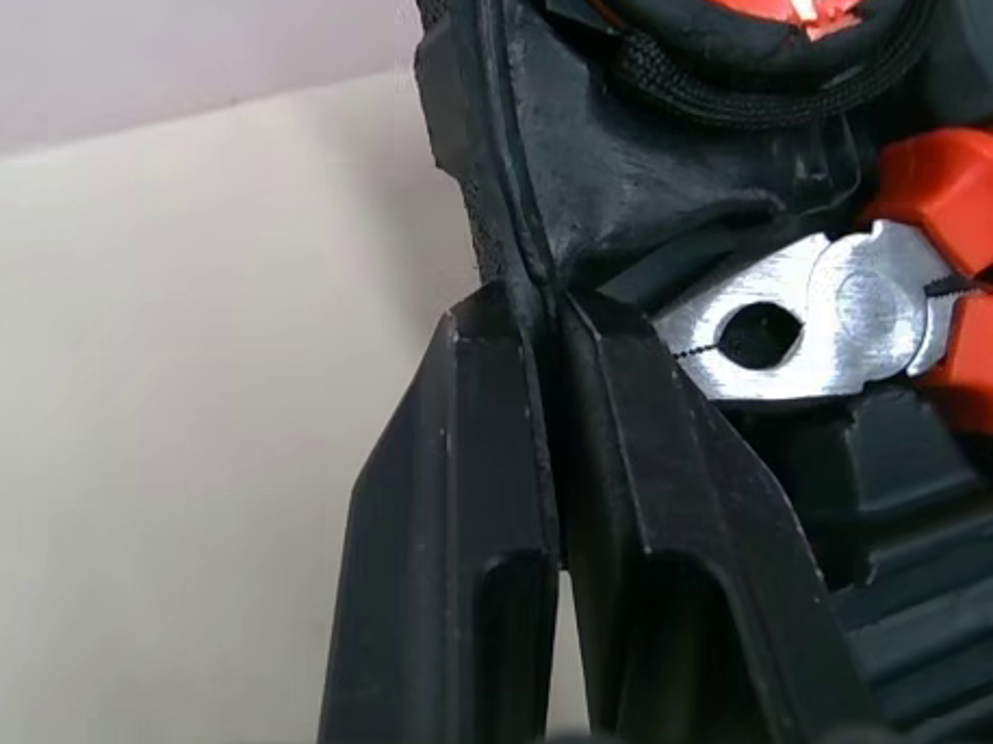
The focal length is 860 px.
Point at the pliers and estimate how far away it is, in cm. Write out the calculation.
Position in the image: (900, 319)
Opposite edges: (888, 147), (969, 433)
Span in the image = √((969 - 888)² + (433 - 147)²) = 297 px
Physical span ≈ 4.3 cm
Distance = focal length × physical span / span in the image = 860 × 4.3 / 297 = 12.5 cm
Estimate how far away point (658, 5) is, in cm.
10.3
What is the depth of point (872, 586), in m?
0.107
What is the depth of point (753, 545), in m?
0.064
